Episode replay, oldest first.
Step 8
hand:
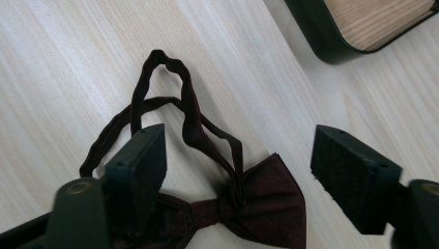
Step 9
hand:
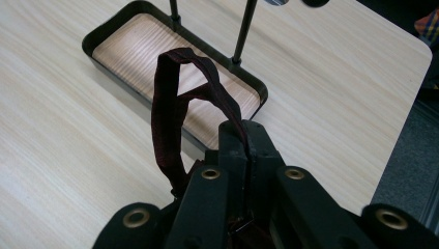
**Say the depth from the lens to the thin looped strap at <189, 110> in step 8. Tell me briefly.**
Estimated at 123mm.

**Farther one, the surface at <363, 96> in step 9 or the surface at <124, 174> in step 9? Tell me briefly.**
the surface at <363, 96> in step 9

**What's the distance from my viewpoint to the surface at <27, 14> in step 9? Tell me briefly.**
Maybe 280mm.

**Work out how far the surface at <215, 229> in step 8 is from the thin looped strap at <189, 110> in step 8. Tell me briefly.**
roughly 83mm

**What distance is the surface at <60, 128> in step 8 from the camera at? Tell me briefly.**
142mm from the camera.

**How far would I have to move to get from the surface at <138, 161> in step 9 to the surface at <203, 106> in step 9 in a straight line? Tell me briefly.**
~91mm

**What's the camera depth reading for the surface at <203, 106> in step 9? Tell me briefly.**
The depth is 256mm.

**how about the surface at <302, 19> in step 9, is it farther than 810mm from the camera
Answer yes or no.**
No.

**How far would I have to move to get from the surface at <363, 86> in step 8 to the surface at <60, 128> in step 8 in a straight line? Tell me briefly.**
Close to 207mm.

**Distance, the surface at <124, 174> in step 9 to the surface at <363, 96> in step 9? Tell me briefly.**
305mm or so.

